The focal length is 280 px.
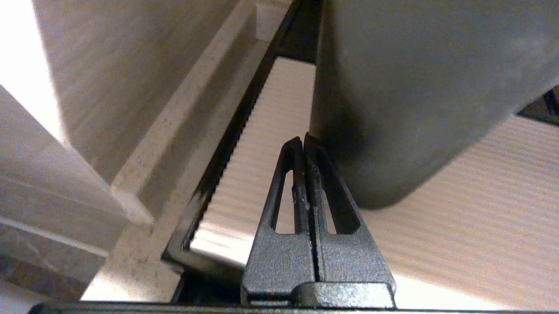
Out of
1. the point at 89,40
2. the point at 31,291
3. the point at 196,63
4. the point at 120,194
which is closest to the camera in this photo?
the point at 89,40

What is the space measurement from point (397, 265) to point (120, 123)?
0.543 ft

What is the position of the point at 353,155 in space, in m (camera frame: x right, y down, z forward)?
(0.031, -0.003, 0.120)

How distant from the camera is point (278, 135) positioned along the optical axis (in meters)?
0.17

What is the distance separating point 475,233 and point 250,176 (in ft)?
0.41

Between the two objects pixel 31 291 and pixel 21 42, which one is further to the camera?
pixel 31 291

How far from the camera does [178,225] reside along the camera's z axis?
0.436 ft

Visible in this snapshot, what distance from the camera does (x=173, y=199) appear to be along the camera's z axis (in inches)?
8.32

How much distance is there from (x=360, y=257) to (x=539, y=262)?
132 millimetres

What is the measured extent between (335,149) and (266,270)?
0.07 meters

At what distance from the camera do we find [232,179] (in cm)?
15.1

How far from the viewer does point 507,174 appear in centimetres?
17.1

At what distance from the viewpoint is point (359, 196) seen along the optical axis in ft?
0.47

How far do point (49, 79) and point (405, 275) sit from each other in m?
0.18

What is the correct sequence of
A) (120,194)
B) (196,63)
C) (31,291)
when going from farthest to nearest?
1. (31,291)
2. (196,63)
3. (120,194)

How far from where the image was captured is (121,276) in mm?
188

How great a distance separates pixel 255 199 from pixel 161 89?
0.11 metres

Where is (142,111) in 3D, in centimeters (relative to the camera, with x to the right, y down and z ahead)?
(-8.6, -3.2, 17.9)

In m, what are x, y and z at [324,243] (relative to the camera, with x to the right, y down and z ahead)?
(0.013, 0.023, 0.081)

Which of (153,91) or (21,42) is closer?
(21,42)

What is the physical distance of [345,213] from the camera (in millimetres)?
95

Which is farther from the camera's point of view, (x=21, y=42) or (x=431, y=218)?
(x=431, y=218)

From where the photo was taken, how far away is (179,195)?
213 mm
